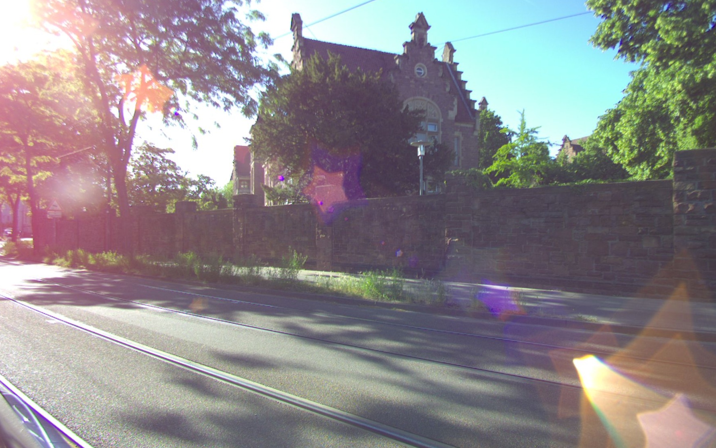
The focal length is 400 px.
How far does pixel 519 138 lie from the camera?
143 ft

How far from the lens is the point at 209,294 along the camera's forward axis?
10.1 m

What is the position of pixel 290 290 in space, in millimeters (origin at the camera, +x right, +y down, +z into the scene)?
(-1583, 1529, 9560)

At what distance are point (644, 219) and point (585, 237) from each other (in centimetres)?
111

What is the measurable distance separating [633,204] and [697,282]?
69.2 inches

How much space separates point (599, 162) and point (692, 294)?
69.3 meters

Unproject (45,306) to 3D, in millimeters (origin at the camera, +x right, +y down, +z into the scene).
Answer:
(-6508, 1673, 8428)

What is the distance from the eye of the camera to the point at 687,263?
24.7 ft

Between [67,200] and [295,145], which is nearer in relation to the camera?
[295,145]

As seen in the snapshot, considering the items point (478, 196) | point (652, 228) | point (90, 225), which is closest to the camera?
point (652, 228)

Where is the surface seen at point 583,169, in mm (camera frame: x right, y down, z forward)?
(38634, -9103, 69002)

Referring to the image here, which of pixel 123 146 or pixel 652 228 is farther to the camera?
pixel 123 146

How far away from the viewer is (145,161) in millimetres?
44674

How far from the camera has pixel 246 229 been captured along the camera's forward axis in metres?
16.2

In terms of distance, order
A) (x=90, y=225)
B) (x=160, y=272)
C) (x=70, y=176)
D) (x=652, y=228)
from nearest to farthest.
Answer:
1. (x=652, y=228)
2. (x=160, y=272)
3. (x=90, y=225)
4. (x=70, y=176)

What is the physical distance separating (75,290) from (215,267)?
387 cm

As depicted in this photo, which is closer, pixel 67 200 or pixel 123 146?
pixel 123 146

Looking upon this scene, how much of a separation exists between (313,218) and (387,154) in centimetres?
506

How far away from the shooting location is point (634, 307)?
7021 mm

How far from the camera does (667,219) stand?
307 inches

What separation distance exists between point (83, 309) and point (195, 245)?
420 inches

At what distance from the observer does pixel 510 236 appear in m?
9.68

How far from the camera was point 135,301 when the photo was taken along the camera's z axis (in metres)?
9.44
